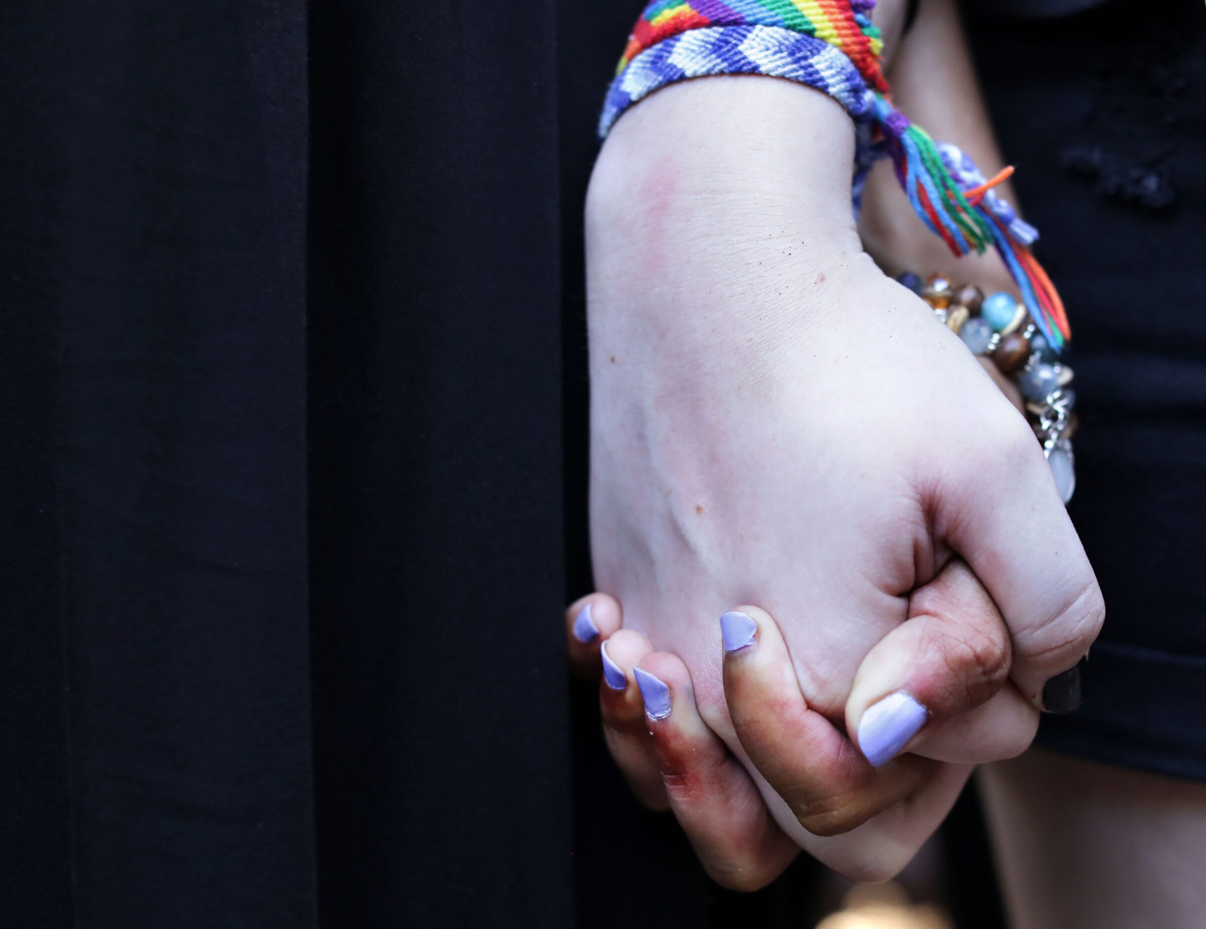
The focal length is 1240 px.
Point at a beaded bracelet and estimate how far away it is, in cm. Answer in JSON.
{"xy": [1012, 360], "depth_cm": 26.4}
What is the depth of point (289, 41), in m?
0.192
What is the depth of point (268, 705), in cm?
19.0
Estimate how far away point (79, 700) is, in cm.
17.7
